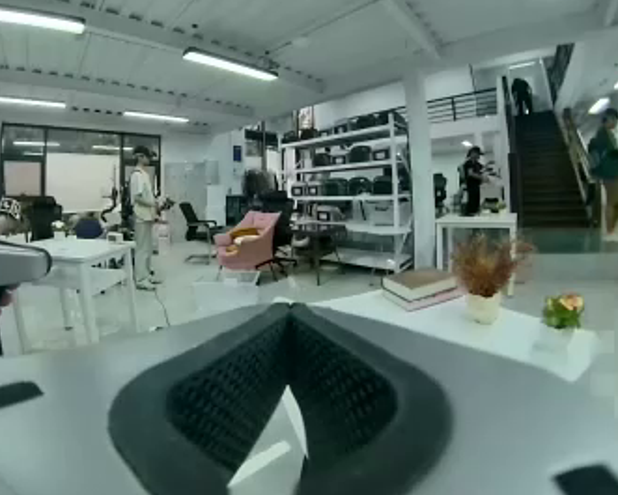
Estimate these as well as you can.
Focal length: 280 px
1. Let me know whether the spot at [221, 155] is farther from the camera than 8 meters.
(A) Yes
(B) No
(B) No
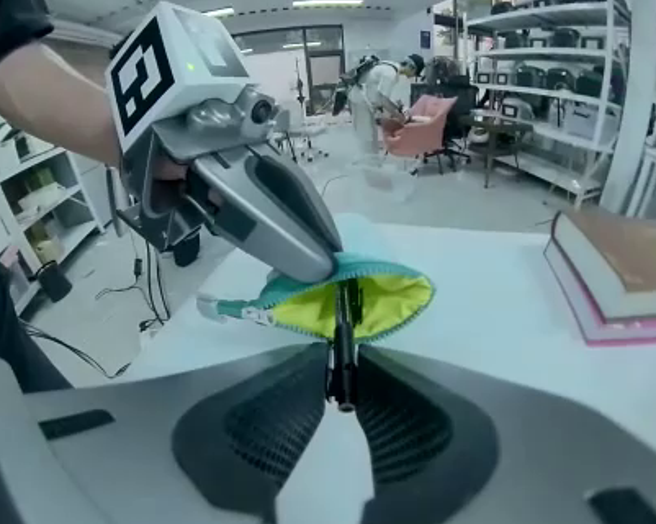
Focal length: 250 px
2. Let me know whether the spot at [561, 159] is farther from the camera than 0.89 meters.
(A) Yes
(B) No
(A) Yes
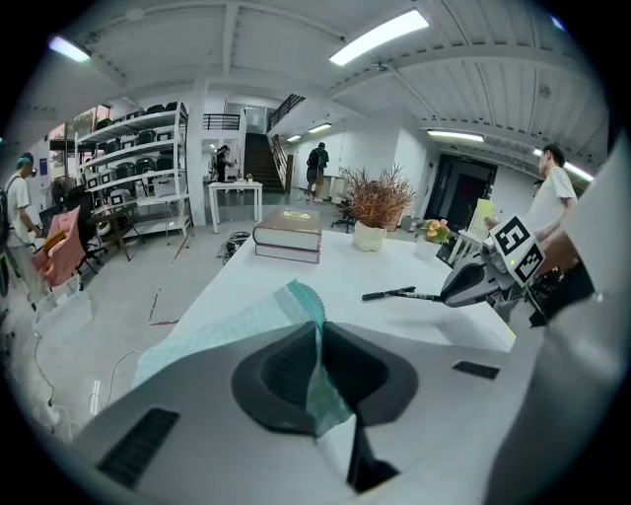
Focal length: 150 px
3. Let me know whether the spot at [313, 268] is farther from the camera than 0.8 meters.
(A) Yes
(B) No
(B) No
